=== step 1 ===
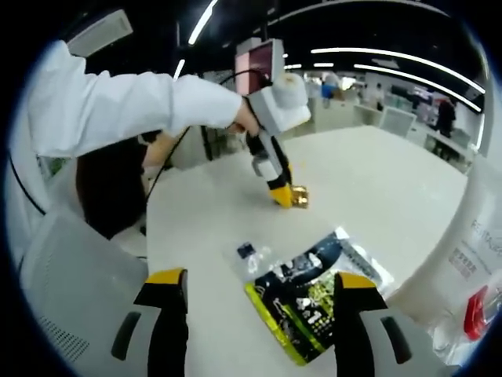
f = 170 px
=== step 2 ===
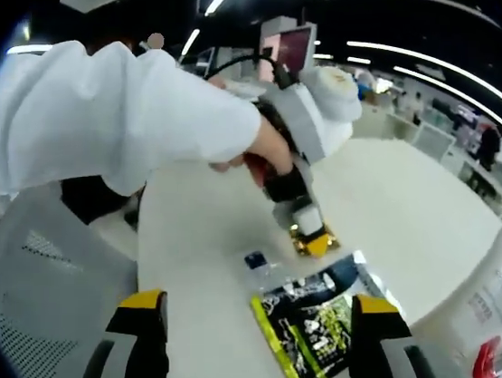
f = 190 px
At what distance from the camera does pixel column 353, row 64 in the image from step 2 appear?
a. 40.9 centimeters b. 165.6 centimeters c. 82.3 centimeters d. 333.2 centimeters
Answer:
d.
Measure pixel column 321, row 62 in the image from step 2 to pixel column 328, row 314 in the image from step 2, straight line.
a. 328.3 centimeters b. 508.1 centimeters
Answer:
b.
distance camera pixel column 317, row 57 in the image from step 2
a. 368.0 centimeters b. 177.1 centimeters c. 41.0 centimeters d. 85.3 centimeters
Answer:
a.
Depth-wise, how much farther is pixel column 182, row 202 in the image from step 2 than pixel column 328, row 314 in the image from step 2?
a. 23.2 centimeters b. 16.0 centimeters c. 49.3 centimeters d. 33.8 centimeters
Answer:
b.
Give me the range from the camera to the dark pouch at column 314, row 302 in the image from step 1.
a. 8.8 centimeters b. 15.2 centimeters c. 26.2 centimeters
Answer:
b.
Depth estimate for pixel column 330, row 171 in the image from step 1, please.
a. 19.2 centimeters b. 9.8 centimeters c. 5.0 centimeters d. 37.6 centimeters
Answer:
d.
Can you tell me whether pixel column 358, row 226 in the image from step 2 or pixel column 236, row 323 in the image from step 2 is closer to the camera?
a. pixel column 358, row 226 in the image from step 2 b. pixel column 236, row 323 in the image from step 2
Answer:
b.
